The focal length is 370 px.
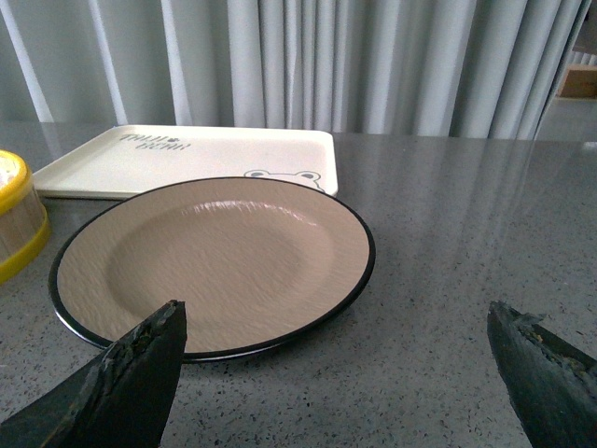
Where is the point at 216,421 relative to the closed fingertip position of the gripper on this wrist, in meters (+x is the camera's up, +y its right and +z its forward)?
(-0.084, -0.053, 0.103)

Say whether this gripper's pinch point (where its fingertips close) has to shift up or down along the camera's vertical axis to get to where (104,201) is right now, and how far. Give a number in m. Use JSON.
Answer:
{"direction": "up", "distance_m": 0.055}

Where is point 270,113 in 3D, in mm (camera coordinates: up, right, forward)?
(212, -51, 682)

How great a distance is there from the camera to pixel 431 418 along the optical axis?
20.6 centimetres

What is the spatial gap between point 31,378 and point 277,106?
561 mm

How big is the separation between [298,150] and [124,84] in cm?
34.9

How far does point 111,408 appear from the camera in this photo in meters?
0.068

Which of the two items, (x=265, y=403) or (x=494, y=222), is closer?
(x=265, y=403)

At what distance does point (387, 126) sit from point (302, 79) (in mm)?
180

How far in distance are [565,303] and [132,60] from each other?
71.9 cm

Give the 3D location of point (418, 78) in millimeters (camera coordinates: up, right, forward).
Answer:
(273, 218, 674)

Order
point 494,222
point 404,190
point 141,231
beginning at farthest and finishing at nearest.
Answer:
point 404,190, point 494,222, point 141,231

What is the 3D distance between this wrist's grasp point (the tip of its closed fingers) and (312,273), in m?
0.174

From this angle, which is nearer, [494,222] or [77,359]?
[77,359]

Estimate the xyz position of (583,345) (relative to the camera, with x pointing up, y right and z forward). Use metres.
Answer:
(-0.081, 0.197, 0.255)

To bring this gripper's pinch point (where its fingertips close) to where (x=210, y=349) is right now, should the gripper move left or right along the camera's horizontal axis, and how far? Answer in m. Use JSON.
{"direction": "left", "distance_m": 0.053}

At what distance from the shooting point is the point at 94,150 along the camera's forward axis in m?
0.572

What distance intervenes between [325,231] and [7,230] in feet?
0.861

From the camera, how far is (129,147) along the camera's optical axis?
1.969ft

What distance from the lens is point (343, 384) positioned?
8.86 inches

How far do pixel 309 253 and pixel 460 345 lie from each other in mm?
127

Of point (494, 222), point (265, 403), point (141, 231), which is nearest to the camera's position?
point (265, 403)

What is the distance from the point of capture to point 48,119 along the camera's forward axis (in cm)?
71.0

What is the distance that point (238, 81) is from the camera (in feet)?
2.148

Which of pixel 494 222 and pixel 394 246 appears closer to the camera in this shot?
pixel 394 246

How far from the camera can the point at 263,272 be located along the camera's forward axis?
288 mm

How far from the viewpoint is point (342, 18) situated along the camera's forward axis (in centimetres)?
58.9
